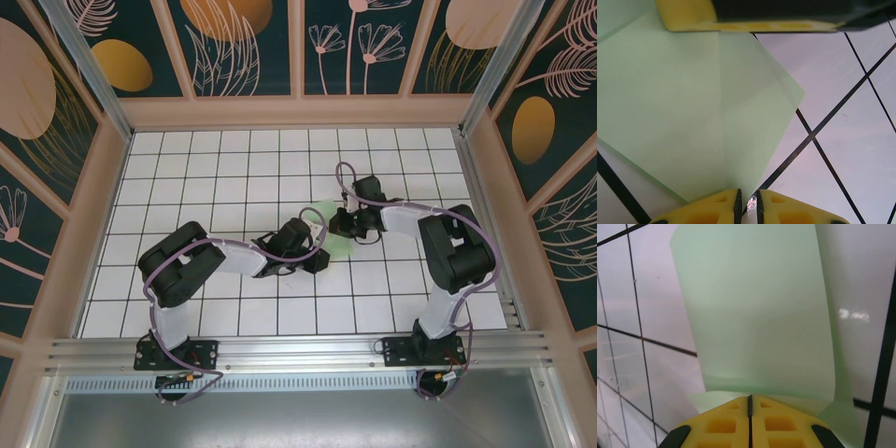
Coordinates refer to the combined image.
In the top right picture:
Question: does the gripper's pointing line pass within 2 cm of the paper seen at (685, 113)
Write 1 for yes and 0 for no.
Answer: 0

